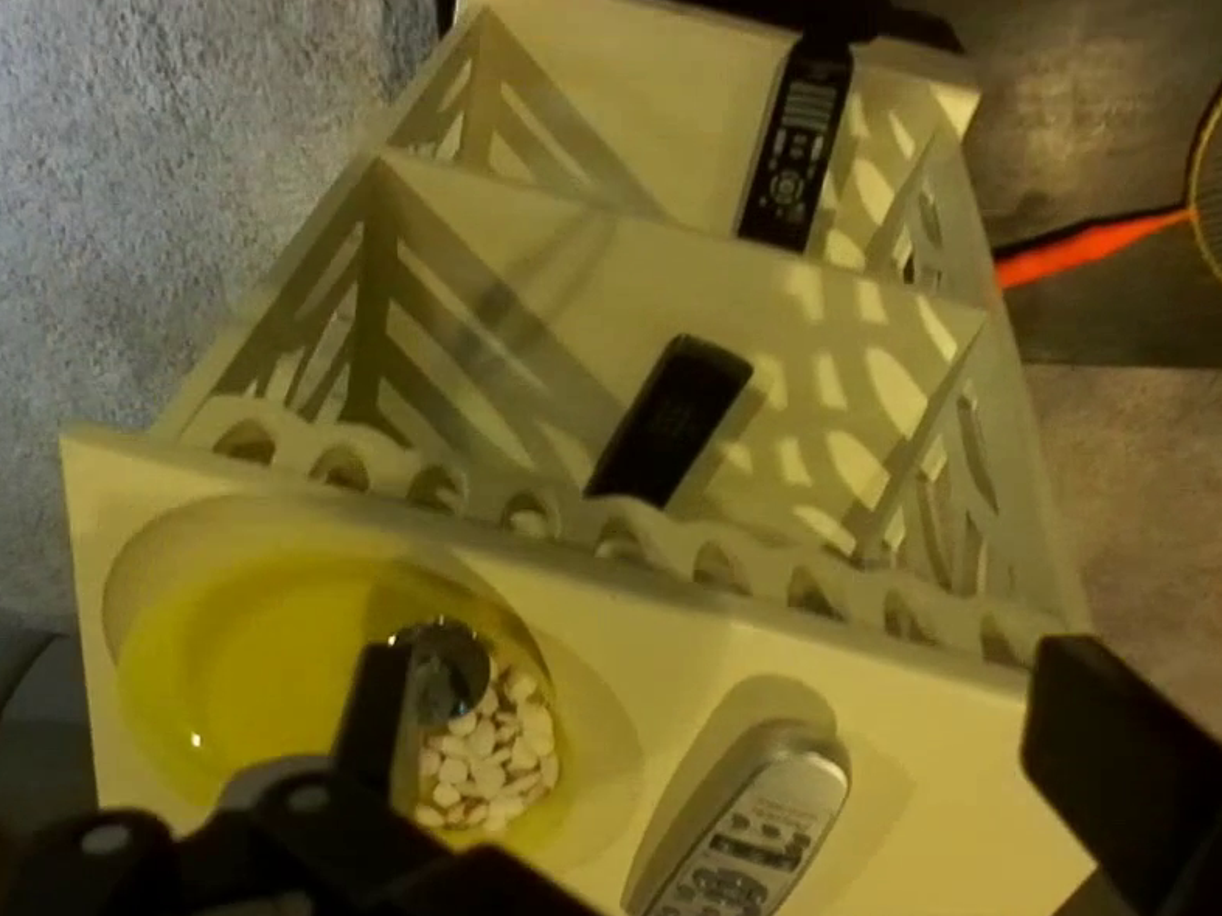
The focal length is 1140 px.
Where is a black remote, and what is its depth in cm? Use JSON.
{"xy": [701, 376], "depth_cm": 70.7}
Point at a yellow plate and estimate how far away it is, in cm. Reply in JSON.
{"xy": [238, 651], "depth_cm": 44.4}
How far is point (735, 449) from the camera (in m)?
0.762
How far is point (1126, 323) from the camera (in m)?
1.081
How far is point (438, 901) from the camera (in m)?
0.092
